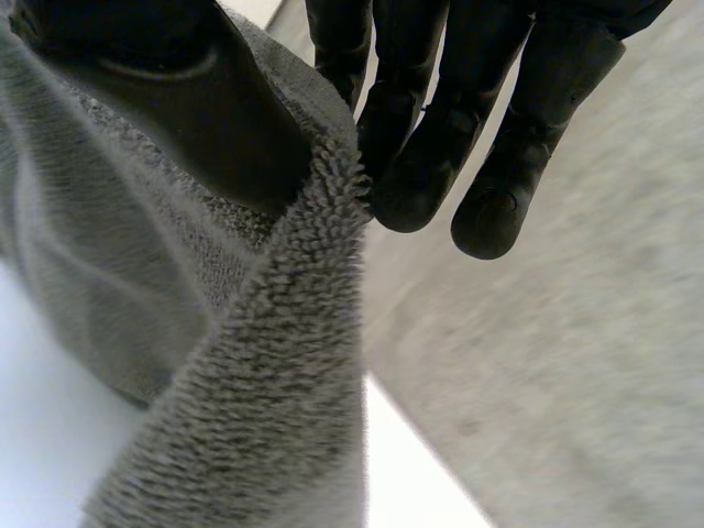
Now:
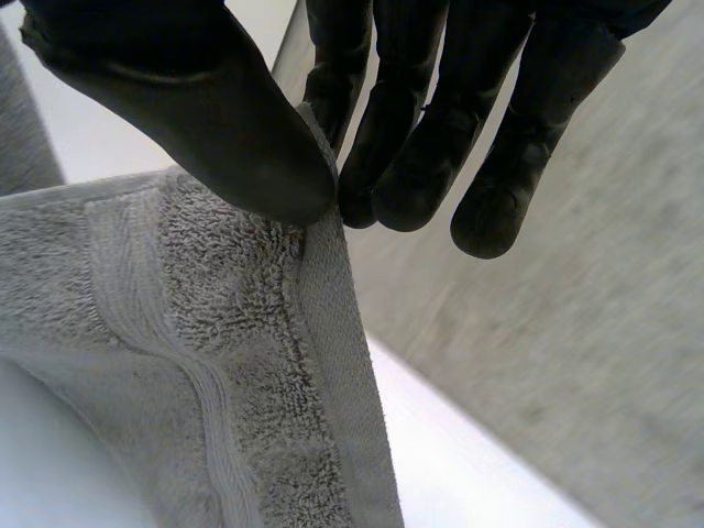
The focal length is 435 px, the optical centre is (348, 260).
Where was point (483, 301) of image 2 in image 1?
[444, 304]
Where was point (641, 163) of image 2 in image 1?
[633, 198]
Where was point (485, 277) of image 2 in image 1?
[451, 280]
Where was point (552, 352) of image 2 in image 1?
[501, 369]
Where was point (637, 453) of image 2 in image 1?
[560, 483]
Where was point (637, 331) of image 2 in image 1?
[588, 365]
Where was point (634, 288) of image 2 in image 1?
[595, 322]
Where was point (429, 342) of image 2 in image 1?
[380, 334]
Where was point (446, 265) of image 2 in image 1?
[414, 259]
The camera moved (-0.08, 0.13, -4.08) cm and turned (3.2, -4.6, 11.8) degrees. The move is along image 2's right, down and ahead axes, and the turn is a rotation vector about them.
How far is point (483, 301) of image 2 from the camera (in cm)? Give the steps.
Match in image 1: (444, 304)
Lens distortion: small
With the camera's turn undone = (444, 304) rotated by (-3.2, 4.6, -11.8) degrees = (492, 305)
Parallax in x = 492 - 483 = 9 px, too small to triangulate
Estimated depth: about 67.8 cm
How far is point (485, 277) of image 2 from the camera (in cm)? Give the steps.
Match in image 1: (451, 280)
Lens distortion: small
With the camera's turn undone = (451, 280) rotated by (-3.2, 4.6, -11.8) degrees = (493, 279)
Parallax in x = 493 - 485 = 8 px, too small to triangulate
Estimated depth: about 67.5 cm
